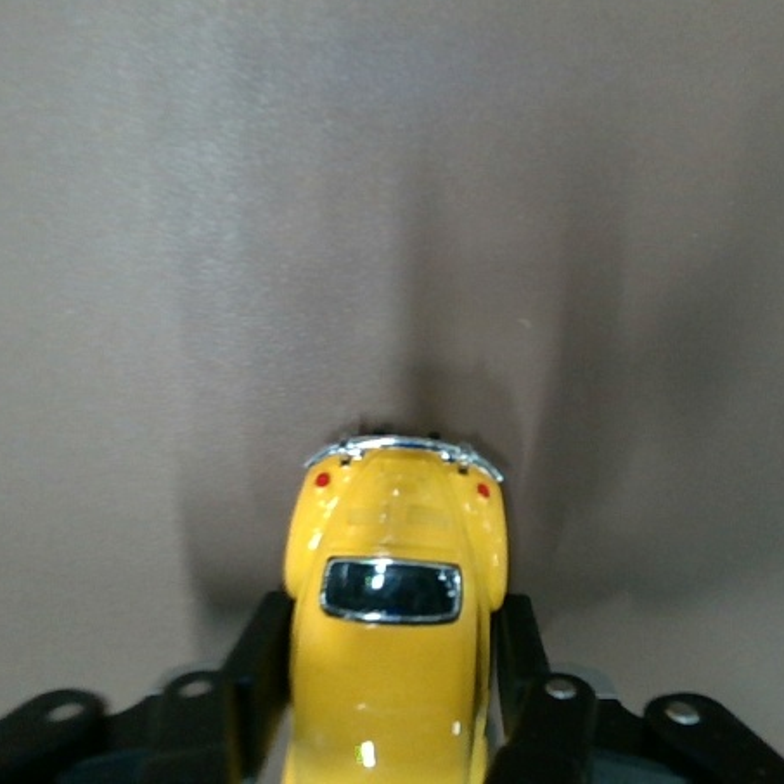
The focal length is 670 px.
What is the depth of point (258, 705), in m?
0.128
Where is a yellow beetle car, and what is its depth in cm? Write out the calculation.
Location: (397, 537)
Edges: (295, 610), (495, 610)
Size in the image = 495 − 295 = 200 px
Real size ≈ 4.0 cm
Distance = focal length × real size ÷ size in the image = 670 × 4.0 ÷ 200 = 13.4 cm
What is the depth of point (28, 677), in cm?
15.6
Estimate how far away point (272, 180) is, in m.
0.129
